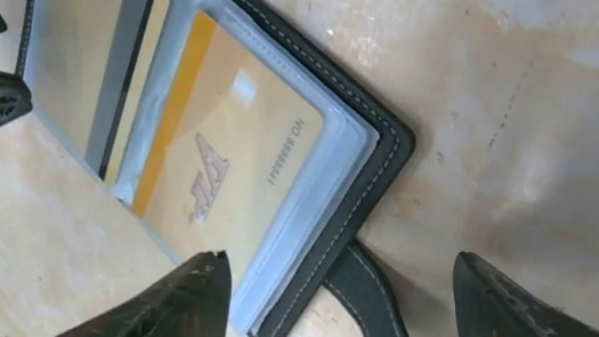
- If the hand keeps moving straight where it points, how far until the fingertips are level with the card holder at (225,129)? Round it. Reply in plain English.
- The axial distance from the jaws to the card holder at (225,129) is 0.05 metres.
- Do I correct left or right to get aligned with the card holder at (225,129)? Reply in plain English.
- Horizontally, the card holder at (225,129) is offset from the gripper to the left.
